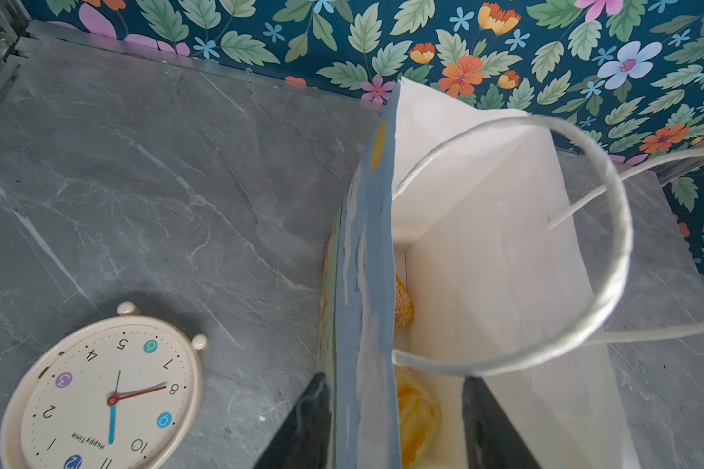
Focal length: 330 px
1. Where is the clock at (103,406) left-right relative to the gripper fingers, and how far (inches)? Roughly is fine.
left: 9in
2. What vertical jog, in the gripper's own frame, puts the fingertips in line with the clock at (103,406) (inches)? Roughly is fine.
down: 7in
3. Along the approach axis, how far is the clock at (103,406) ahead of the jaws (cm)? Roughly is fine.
about 11cm
